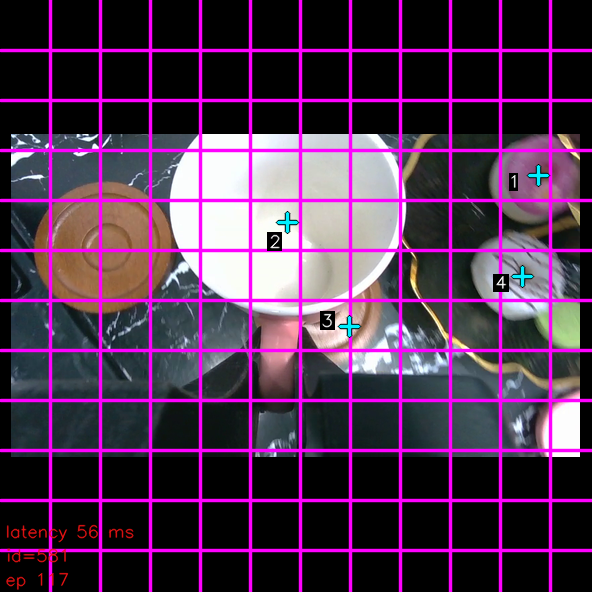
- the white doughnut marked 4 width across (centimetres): 6.9
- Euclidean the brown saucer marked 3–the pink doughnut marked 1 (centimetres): 19.6
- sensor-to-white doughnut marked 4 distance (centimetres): 23.3
